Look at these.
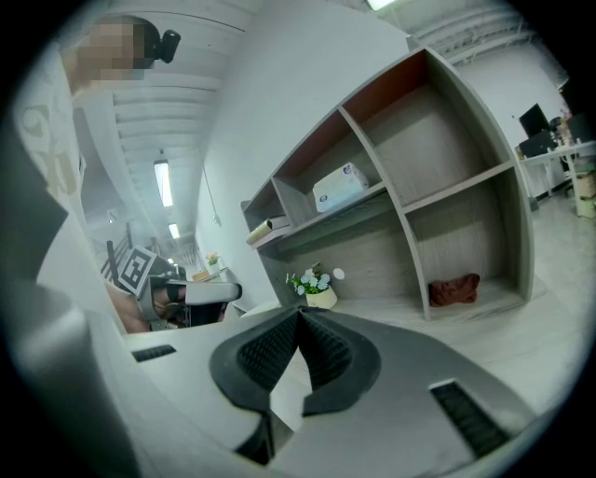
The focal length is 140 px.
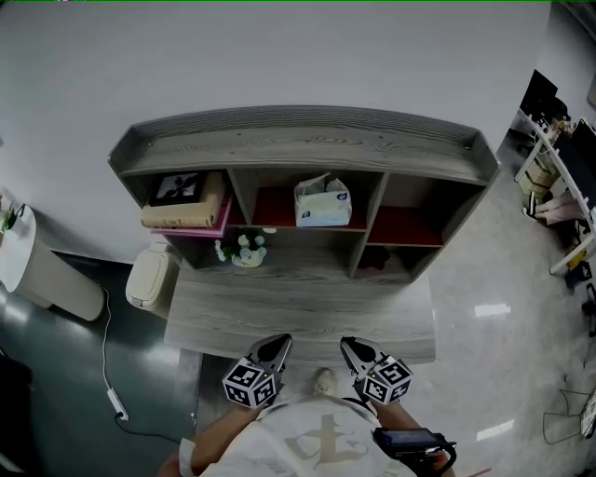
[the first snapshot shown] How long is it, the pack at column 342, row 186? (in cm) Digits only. 13.8
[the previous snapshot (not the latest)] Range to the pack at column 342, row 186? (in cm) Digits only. 33.9
